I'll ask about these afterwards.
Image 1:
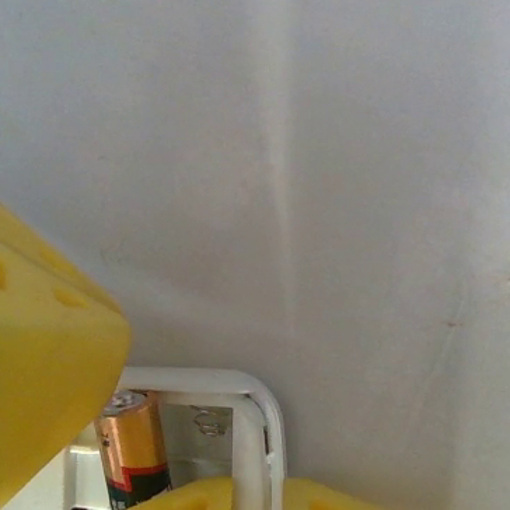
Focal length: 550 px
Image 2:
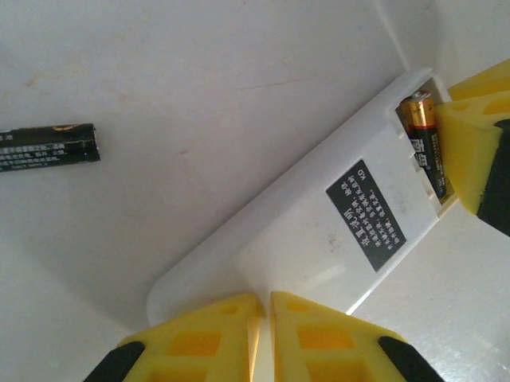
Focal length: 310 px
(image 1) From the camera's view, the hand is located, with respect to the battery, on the right.
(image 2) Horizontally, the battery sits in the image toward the left.
